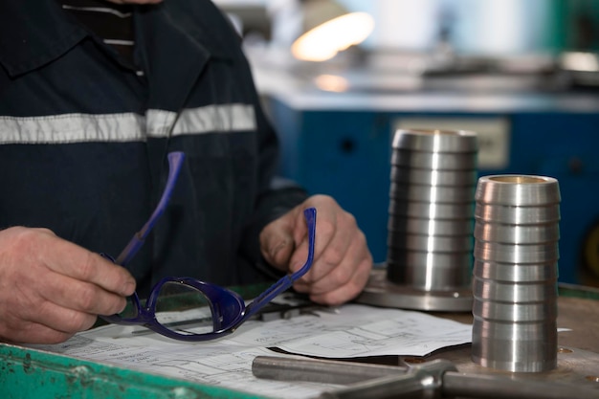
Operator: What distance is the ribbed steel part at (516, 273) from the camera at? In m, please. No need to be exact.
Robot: About 1.18m.
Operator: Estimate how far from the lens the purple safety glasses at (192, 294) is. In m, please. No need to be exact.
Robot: Looks like 1.37m.
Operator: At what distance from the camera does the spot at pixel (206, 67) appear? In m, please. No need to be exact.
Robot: Around 1.64m.
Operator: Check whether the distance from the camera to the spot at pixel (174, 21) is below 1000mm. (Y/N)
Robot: N
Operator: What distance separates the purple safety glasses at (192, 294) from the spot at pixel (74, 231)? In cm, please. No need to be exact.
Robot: Estimated: 18cm.
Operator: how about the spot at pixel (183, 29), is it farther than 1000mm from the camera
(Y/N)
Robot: Y
